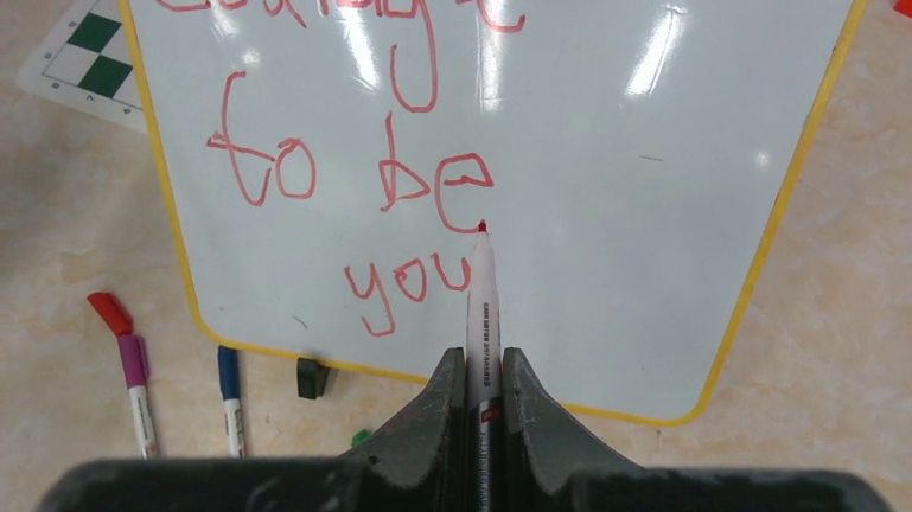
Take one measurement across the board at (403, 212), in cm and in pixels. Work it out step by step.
True size: about 34.9 cm
Endpoints: (171, 212), (780, 212)
Size in the image = 780 - 171 = 609 px
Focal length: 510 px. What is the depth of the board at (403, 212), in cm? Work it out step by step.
Distance from the camera = focal length * true size / size in the image = 510 * 34.9 / 609 = 29.2 cm
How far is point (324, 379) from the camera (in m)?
0.361
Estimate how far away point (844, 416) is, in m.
0.359
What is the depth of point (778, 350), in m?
0.373
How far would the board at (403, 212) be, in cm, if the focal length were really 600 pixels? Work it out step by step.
Distance from the camera = focal length * true size / size in the image = 600 * 34.9 / 609 = 34.4 cm
